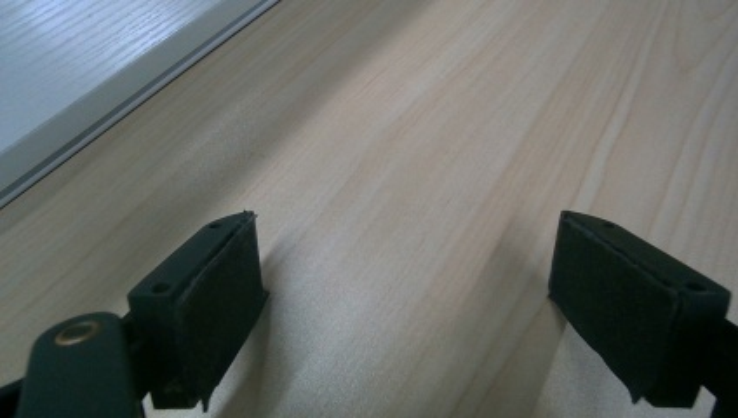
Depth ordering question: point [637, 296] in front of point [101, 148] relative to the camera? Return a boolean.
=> True
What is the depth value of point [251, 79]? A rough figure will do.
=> About 15 cm
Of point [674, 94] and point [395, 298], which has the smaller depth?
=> Point [395, 298]
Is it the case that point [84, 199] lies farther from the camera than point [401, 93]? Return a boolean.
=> False
